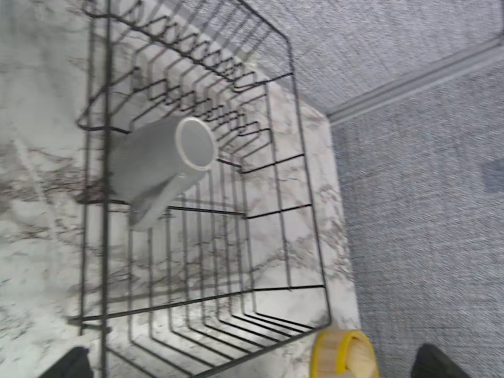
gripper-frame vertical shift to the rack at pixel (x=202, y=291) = down 0.239 metres
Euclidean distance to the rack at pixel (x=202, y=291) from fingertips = 0.360 metres
